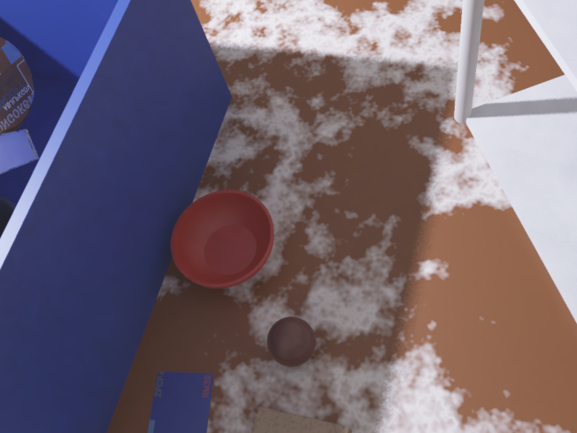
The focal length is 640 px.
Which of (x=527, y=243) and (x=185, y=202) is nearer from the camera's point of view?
(x=527, y=243)

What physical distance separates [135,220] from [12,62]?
17.6cm

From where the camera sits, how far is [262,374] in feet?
1.874

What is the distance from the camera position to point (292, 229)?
24.80 inches

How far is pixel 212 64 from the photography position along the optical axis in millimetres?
657

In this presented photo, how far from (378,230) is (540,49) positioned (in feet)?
0.870

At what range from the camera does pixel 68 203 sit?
18.29 inches

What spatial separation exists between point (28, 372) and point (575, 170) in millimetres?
496

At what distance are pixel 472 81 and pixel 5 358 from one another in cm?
45.2

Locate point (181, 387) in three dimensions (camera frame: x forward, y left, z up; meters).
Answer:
(0.579, 0.097, -0.154)

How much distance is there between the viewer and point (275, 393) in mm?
562

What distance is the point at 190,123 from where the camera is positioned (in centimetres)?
63.1

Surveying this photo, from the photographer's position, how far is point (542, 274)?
56.5 centimetres

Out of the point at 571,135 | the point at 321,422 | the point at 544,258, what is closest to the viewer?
the point at 321,422

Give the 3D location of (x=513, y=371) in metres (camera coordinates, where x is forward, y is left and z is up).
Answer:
(0.534, -0.187, -0.128)

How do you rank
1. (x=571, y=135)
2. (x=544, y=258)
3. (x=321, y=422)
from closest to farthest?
1. (x=321, y=422)
2. (x=544, y=258)
3. (x=571, y=135)

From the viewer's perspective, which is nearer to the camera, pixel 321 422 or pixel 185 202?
pixel 321 422

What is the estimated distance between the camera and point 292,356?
538 mm

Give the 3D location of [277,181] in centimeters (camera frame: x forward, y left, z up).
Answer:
(65.8, 1.1, 3.6)

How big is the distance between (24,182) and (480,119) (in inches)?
19.51

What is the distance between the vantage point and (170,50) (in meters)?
0.569

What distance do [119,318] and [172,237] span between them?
9.3 cm

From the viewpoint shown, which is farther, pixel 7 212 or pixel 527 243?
pixel 7 212
